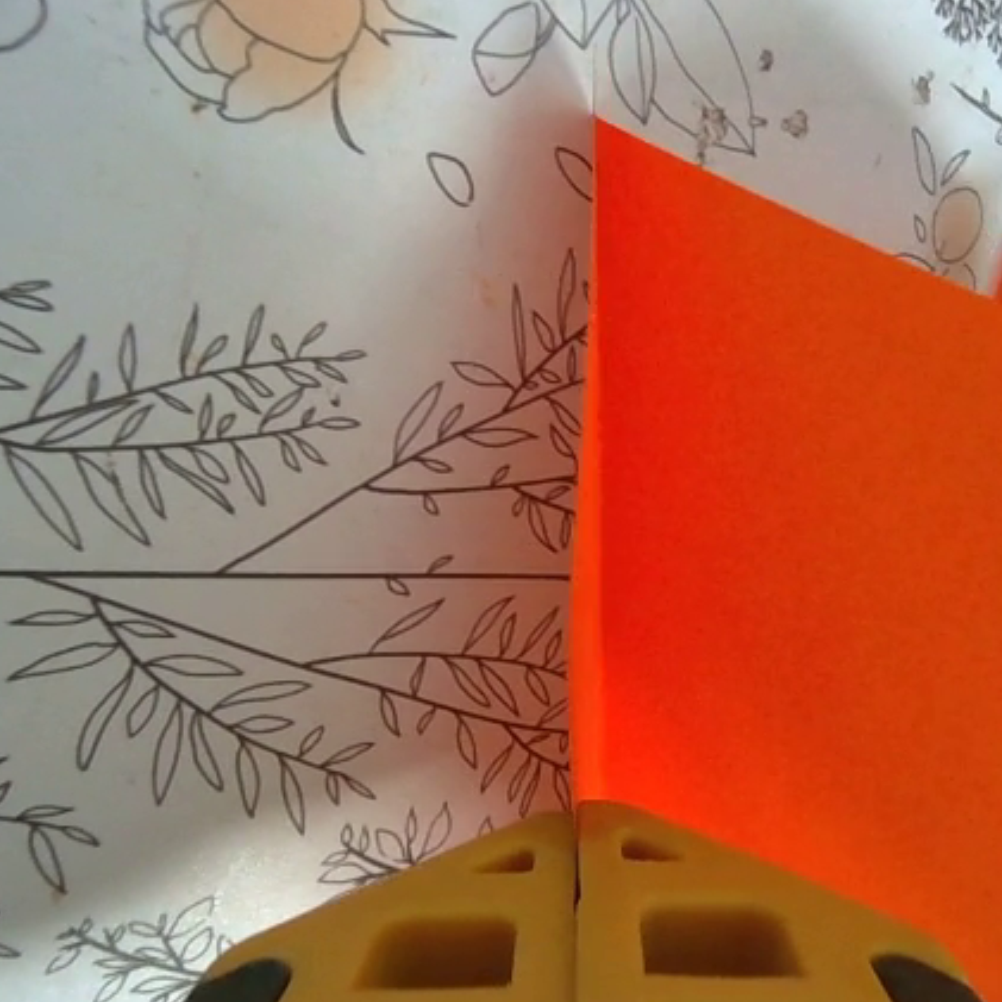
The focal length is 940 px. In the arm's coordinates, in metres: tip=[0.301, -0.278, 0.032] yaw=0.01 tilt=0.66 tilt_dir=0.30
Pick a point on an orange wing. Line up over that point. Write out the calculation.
Orange wing: pixel (879, 603)
Spot straight below the gripper: (463, 761)
Gap right in the image ≈ 0.036 m
Gap up in the image ≈ 0.020 m
Image right, in the arm's axes = (cos(yaw), sin(yaw)) = (cos(0.01), sin(0.01)) = (1.000, 0.010)
Image up, in the arm's axes = (-sin(yaw), cos(yaw)) = (-0.010, 1.000)
Move = gap right × image right + gap up × image up = 0.036 × (1.000, 0.010) + 0.020 × (-0.010, 1.000) = (0.036, 0.020) m
Target = tip + move = (0.301, -0.278) + (0.036, 0.020) = (0.337, -0.258) m
Distance to move = √(0.036² + 0.020²) = 0.041 m
Lined up before moving (within 0.02 m)? 0.041 ≥ 0.02, so no
